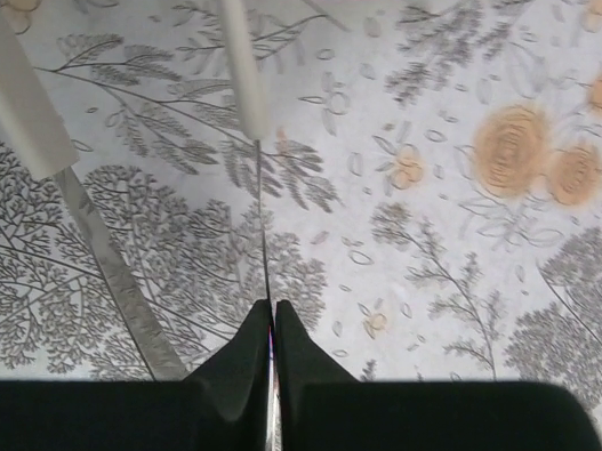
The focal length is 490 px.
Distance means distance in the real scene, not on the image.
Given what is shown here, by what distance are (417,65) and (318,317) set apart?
107 millimetres

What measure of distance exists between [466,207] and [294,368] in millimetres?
150

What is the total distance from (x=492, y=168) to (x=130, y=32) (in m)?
0.15

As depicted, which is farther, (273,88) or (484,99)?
(484,99)

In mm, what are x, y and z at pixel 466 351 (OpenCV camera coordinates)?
(80, 61, 237)

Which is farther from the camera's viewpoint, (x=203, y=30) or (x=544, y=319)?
(x=544, y=319)

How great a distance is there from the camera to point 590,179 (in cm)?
23.7

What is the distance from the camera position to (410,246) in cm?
21.1

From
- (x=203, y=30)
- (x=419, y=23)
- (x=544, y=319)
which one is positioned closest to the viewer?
(x=203, y=30)

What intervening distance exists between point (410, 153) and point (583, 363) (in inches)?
6.61

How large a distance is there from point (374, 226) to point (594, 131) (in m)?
0.12

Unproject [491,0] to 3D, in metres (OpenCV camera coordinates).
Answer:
(0.074, -0.087, 0.195)

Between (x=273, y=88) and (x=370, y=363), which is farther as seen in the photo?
(x=370, y=363)

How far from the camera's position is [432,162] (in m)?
0.20

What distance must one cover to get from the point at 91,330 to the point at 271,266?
0.07 meters

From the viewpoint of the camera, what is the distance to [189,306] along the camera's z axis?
0.599ft

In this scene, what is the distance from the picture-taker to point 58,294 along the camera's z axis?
0.541ft

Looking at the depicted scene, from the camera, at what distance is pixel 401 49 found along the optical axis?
0.19 metres

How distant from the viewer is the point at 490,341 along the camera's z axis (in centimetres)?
24.1

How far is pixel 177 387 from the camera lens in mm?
33

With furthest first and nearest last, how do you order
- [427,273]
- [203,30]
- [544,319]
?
[544,319] > [427,273] > [203,30]

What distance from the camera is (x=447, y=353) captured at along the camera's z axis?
0.23 metres

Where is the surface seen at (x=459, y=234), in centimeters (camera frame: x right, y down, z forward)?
(6.9, 0.4, 21.8)
